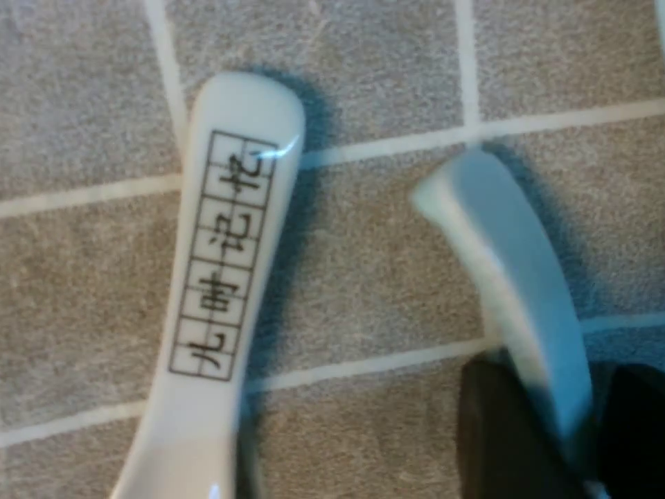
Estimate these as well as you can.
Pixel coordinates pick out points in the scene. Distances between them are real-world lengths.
Pixel (x=286, y=107) and pixel (x=5, y=236) are 5.0 centimetres apart.
Along the camera's viewing axis, pixel (x=380, y=338) is 11.3 centimetres out.
Between pixel (x=366, y=213) and pixel (x=24, y=171), the distance is 5.5 centimetres.
The depth of pixel (x=286, y=107) is 9.4 centimetres.
In this image, the depth of pixel (x=5, y=236) is roughly 9.9 centimetres.
Along the camera's viewing axis, pixel (x=107, y=25) is 9.3 centimetres out.
Measured from the camera, pixel (x=366, y=213) is 10.6 centimetres away.
